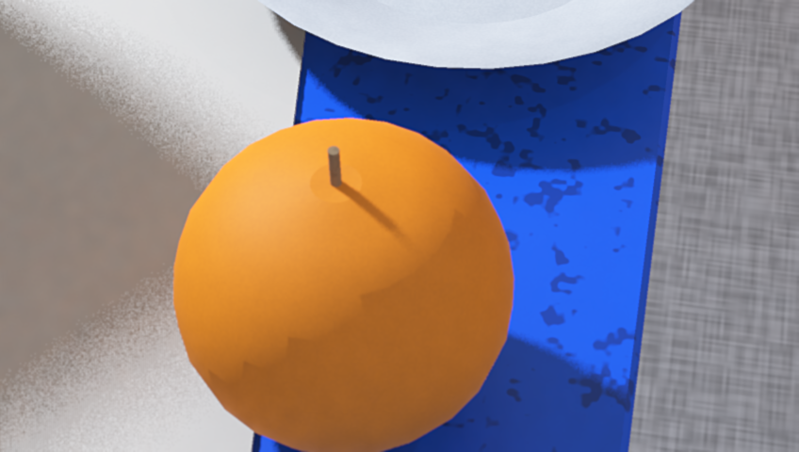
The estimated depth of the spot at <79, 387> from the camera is 0.414m.
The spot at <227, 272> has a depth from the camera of 0.358m.
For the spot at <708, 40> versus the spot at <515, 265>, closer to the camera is the spot at <515, 265>.
